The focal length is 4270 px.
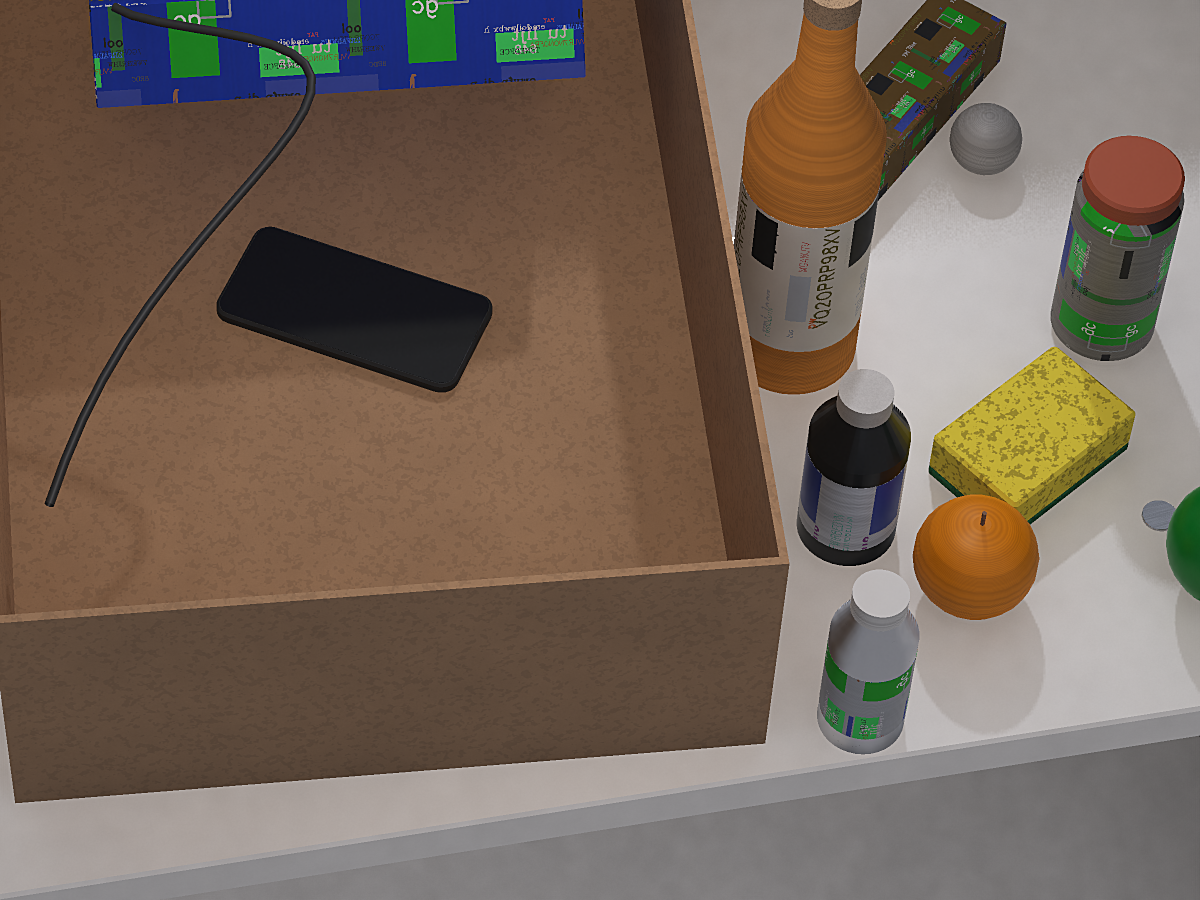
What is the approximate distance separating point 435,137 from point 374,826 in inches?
18.66

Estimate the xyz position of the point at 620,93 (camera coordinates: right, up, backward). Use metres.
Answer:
(0.012, 0.213, -2.555)

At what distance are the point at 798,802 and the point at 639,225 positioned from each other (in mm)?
711

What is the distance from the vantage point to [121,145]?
251.5cm

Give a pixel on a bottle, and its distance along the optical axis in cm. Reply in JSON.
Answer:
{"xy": [869, 665], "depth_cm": 222.2}

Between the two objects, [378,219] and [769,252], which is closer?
[769,252]

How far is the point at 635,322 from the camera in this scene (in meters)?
2.453

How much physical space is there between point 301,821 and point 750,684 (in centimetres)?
24.7

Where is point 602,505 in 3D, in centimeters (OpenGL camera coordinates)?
(0.1, -3.1, -237.6)

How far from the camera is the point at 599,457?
2.395 m

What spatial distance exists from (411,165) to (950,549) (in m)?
0.430

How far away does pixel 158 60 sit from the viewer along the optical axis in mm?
2377

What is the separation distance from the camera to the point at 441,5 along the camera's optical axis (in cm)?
238.8

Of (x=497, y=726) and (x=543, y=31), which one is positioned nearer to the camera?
(x=497, y=726)

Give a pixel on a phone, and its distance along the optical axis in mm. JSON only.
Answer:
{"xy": [355, 309], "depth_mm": 2440}

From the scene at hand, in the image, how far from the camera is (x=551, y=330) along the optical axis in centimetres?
244.7

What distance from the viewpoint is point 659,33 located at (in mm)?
2490

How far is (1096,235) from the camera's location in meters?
2.366

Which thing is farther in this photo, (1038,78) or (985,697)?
(1038,78)
